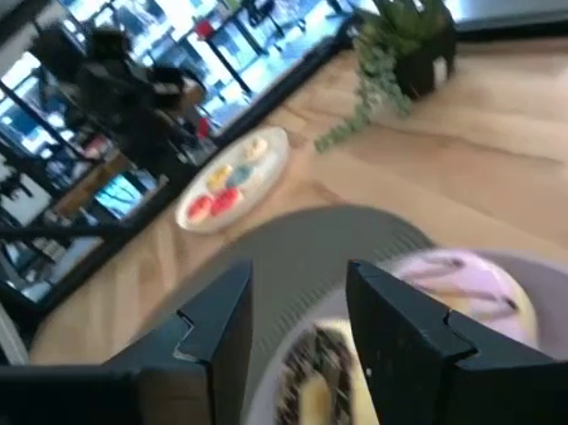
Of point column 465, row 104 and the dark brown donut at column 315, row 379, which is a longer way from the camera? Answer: point column 465, row 104
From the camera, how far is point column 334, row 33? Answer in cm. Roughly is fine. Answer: 74
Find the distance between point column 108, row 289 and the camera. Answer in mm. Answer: 613
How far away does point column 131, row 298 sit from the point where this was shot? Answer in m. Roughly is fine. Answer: 0.54
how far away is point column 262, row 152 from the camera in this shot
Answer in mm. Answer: 571
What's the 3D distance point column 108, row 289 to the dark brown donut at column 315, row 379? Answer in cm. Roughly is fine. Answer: 50
